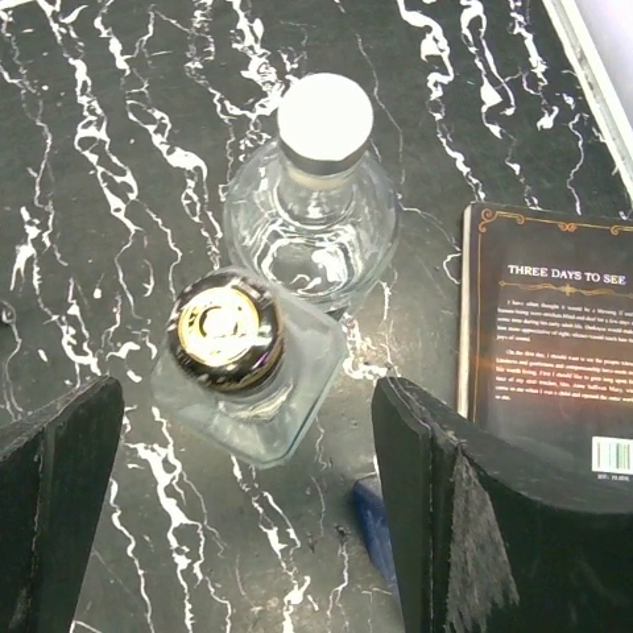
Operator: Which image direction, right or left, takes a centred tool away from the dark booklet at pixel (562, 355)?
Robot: left
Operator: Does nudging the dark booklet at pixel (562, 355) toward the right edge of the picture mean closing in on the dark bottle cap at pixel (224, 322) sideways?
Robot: no
